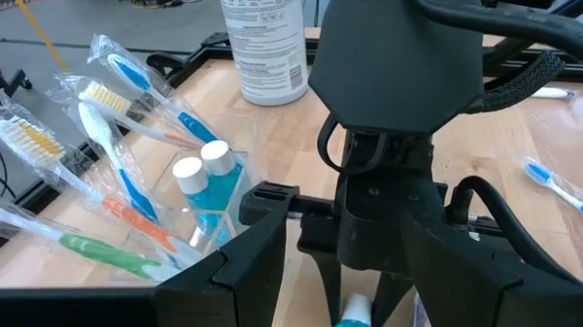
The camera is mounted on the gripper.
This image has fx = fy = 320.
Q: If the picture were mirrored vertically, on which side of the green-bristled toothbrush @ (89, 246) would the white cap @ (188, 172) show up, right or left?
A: right
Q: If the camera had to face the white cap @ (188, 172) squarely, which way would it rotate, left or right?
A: left
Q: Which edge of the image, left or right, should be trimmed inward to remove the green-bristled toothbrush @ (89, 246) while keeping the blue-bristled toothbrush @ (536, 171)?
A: left
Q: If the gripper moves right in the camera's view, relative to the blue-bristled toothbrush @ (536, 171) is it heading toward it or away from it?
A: toward it
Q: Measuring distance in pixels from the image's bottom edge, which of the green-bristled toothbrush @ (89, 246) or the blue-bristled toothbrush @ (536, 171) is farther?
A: the blue-bristled toothbrush
